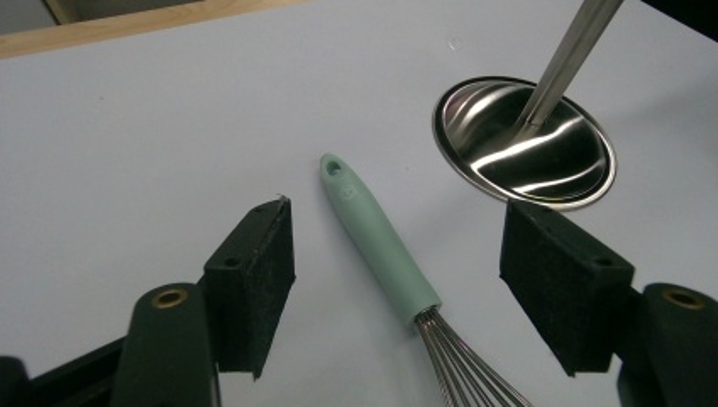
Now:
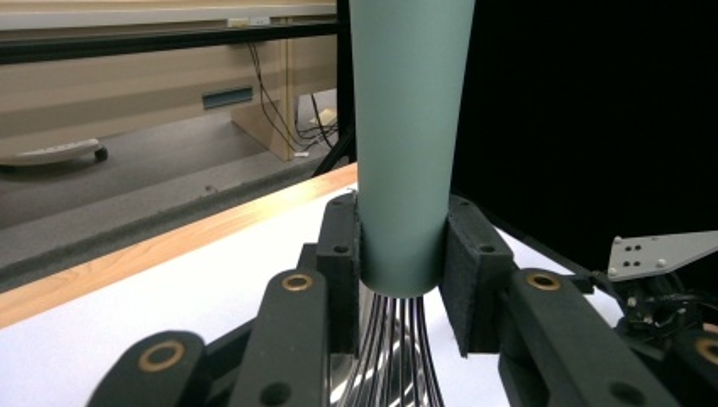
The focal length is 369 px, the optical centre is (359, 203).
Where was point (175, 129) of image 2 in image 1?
out of view
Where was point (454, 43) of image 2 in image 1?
moved
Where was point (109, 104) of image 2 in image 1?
out of view
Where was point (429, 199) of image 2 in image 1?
moved
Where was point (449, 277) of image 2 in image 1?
on the gripper
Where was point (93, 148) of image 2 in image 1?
out of view
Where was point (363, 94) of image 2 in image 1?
moved
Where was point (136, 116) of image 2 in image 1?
out of view
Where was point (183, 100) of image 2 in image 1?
out of view
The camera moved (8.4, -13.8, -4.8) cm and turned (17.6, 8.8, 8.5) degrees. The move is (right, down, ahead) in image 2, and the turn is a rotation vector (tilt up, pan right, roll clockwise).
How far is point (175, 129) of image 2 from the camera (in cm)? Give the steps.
Match in image 1: out of view, so can't triangulate
Depth by eye ≈ 202.7 cm
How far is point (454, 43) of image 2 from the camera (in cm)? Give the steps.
Match in image 1: it moved, so can't triangulate
Depth by eye ≈ 7.0 cm
